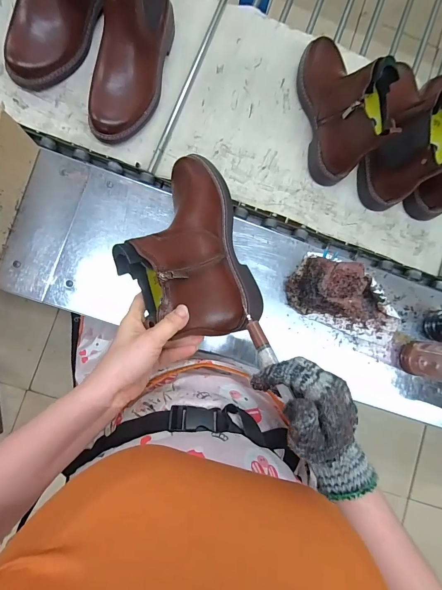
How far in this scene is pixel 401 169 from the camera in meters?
0.50

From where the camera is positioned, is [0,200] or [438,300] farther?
[438,300]

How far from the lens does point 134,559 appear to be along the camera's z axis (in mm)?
166

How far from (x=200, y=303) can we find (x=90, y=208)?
27.1cm

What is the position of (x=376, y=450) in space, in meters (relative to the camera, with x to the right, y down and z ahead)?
(0.671, 0.671, 1.339)

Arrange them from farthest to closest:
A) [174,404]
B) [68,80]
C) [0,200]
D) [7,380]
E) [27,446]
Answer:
[7,380] > [68,80] > [0,200] > [174,404] > [27,446]

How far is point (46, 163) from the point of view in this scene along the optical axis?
1.593 feet

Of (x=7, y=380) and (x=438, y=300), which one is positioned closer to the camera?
(x=438, y=300)

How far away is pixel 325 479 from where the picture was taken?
1.030 ft

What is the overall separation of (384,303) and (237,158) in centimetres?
35.7

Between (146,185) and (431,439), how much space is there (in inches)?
66.64

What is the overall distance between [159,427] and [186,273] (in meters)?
0.17

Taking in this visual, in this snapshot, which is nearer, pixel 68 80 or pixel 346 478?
pixel 346 478

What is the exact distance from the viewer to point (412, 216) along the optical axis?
58.4cm

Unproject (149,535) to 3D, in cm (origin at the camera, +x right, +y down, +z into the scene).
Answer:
(-4.1, 13.6, 17.5)

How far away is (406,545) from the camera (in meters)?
0.30

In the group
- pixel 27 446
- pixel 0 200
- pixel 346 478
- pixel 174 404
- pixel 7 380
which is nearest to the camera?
pixel 27 446

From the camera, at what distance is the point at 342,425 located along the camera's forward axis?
299mm

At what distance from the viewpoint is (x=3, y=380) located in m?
1.11

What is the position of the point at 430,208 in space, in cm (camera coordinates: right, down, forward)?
(36.9, -15.2, 54.6)

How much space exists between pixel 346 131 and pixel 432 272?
316 mm

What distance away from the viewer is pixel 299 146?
0.57 m

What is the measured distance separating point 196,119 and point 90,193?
9.14 inches
